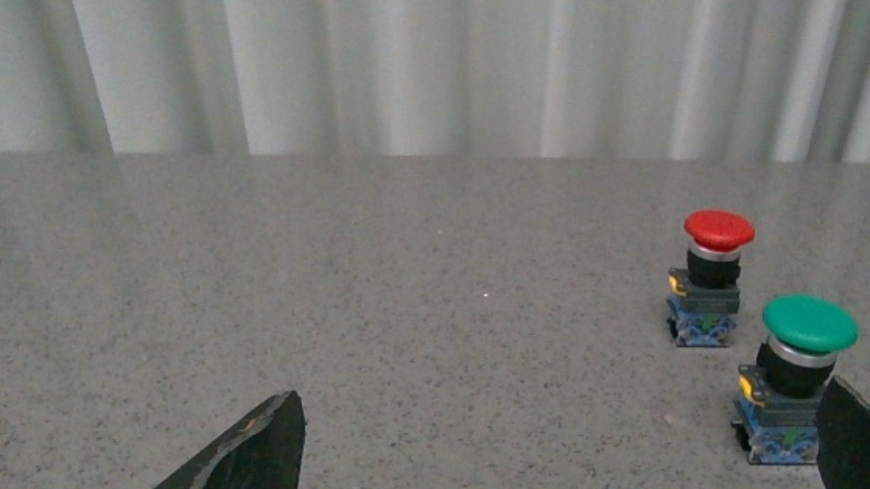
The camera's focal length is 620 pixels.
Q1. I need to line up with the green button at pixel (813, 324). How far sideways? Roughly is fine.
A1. Right by 13 cm

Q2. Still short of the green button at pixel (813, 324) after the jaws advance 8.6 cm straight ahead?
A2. Yep

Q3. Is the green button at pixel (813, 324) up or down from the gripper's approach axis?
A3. Down

